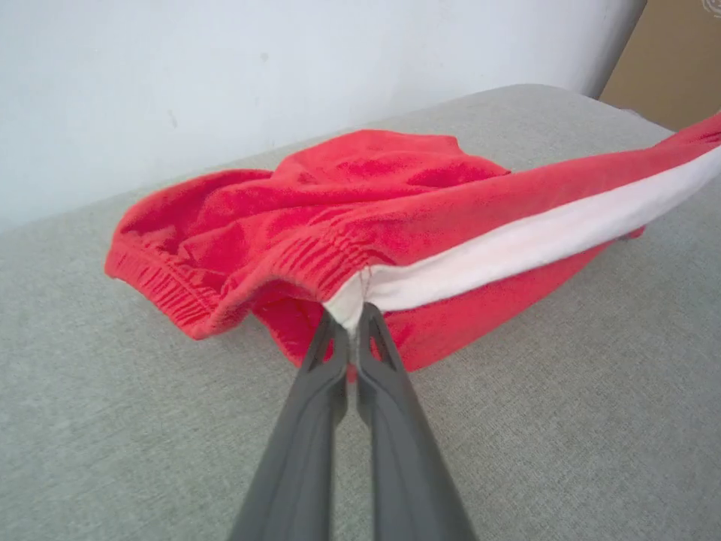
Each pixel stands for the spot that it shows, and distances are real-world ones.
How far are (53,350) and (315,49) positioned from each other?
442 mm

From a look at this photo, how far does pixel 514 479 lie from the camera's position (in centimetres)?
16.6

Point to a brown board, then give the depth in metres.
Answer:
[674, 52], 0.825 metres

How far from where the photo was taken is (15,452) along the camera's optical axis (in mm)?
158

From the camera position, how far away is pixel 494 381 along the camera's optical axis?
0.636ft

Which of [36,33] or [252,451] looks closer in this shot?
[252,451]

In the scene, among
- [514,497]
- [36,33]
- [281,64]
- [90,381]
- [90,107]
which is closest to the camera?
[514,497]

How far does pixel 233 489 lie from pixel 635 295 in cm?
26.4

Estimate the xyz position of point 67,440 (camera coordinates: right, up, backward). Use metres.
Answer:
(-0.131, -0.076, -0.163)

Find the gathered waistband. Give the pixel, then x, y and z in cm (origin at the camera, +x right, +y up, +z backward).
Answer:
[163,285], at (-9.4, -0.7, -17.6)

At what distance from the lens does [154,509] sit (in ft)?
0.481

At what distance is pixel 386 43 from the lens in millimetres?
522

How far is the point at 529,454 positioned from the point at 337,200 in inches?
7.15

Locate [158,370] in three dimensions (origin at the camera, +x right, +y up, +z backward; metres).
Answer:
(-0.102, -0.051, -0.187)

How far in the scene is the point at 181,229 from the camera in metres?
0.221

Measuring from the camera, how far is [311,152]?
29.6cm

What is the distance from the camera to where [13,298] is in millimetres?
223

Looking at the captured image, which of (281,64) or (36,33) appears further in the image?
(281,64)

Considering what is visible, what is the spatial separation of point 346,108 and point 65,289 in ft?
1.473
